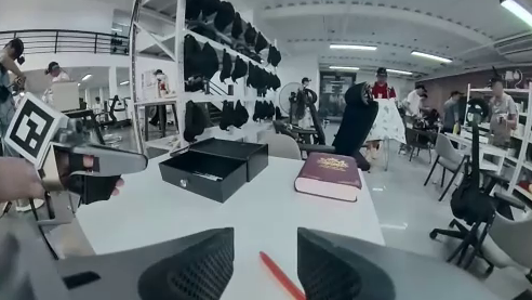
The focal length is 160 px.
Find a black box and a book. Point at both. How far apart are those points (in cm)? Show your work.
Black box: at (185, 172), depth ≈ 37.9 cm
Book: at (332, 177), depth ≈ 38.6 cm
Offset in the image plane ≈ 36.5 cm
Depth offset = 38.6 - 37.9 = 0.7 cm
Distance = sqrt(offset in the image plane^2 + depth offset^2) = sqrt(36.5^2 + 0.7^2) = 36.5 cm
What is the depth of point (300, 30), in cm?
348.6
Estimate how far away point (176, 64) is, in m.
0.832
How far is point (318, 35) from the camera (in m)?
3.626
